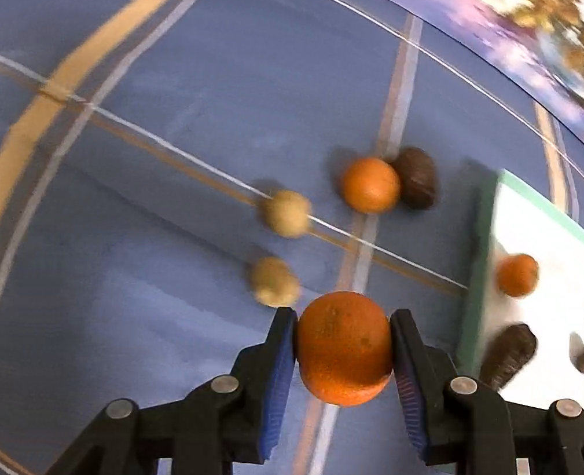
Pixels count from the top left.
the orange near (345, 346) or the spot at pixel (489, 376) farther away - The spot at pixel (489, 376).
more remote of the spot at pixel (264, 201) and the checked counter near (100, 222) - The spot at pixel (264, 201).
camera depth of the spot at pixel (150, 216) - 186 mm.
